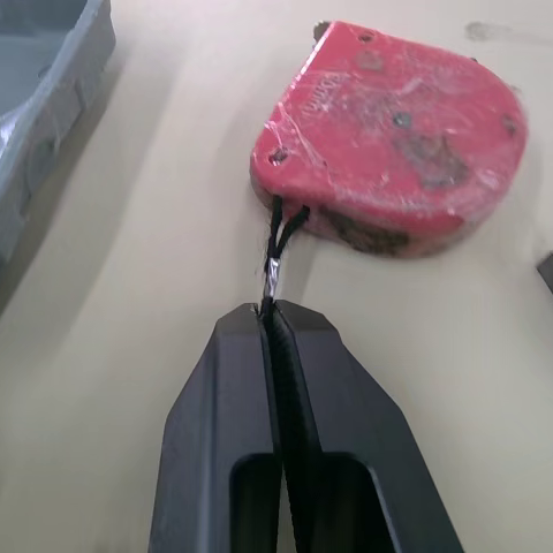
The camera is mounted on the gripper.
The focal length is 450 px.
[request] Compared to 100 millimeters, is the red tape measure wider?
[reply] No.
